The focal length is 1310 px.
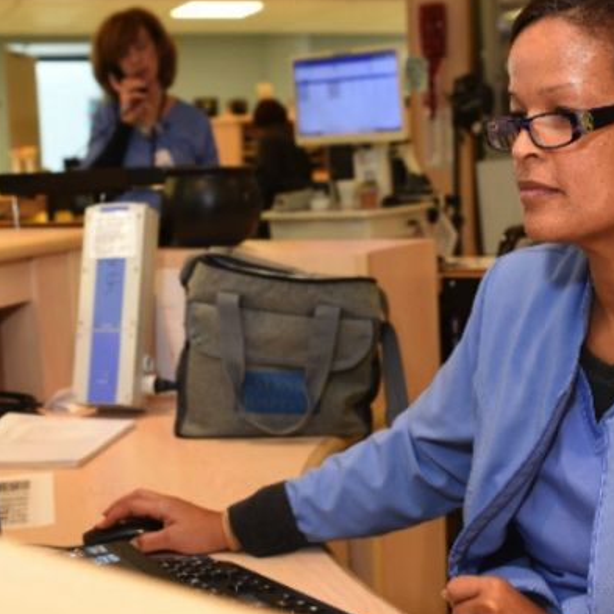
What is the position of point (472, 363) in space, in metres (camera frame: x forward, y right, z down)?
(1.50, 0.19, 0.06)

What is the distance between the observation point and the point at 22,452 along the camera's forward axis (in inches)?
78.7

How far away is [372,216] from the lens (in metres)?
4.80

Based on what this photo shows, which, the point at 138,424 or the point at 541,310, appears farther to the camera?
the point at 138,424

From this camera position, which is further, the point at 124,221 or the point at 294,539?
the point at 124,221

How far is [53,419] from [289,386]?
440 mm

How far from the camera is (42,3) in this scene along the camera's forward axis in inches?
432

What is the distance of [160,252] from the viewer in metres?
2.48

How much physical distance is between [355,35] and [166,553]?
48.8ft

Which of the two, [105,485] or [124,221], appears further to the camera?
[124,221]

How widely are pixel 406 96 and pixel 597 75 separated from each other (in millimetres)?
5895

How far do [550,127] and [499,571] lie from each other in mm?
485

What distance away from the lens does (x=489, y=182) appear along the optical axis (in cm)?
490

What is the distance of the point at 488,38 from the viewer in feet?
21.1

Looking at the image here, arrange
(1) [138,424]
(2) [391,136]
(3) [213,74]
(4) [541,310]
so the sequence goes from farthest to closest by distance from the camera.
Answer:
(3) [213,74]
(2) [391,136]
(1) [138,424]
(4) [541,310]

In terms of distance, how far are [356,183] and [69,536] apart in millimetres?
3556

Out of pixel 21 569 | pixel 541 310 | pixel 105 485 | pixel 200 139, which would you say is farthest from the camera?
pixel 200 139

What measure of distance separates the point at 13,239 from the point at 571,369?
54.5 inches

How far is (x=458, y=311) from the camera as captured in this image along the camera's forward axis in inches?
124

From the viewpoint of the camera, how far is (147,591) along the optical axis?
301mm

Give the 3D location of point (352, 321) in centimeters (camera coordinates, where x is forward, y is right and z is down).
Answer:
(202, 7, 2)

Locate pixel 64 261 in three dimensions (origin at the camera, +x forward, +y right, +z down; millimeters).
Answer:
(2561, -472, -88)

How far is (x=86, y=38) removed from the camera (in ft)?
46.9
